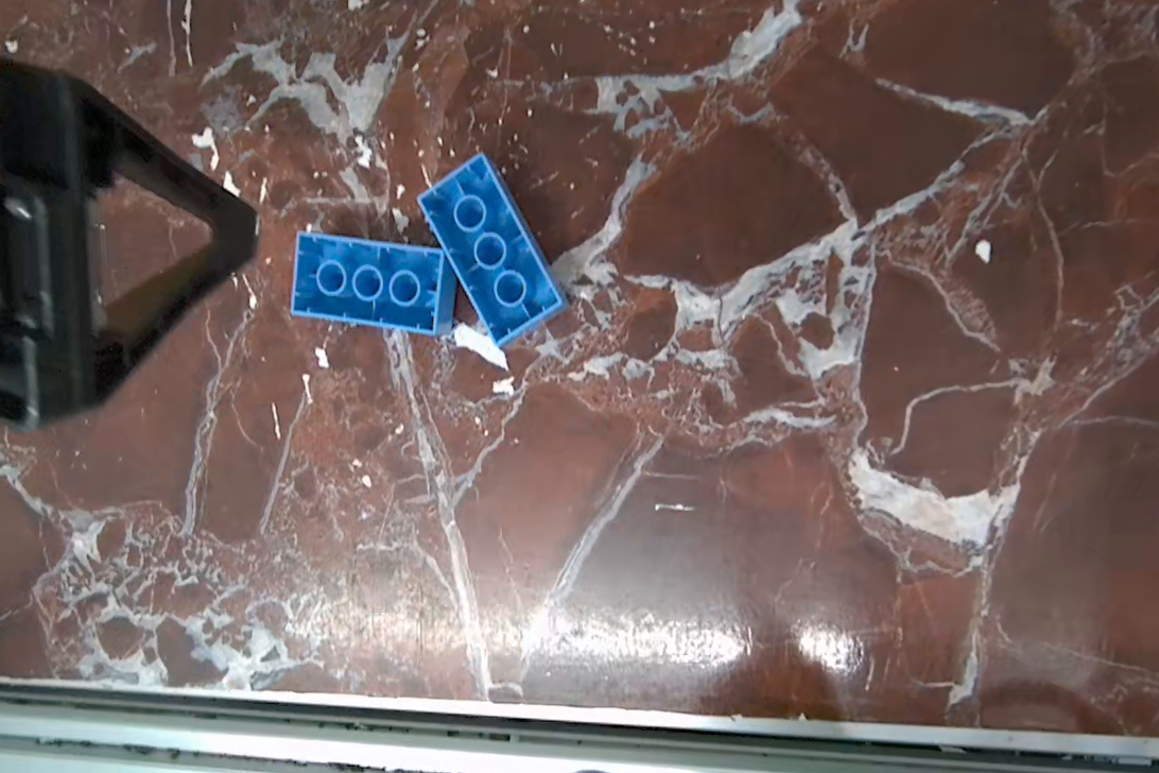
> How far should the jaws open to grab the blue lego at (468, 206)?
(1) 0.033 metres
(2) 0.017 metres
(1)
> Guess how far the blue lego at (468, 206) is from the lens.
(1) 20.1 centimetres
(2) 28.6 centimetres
(2)
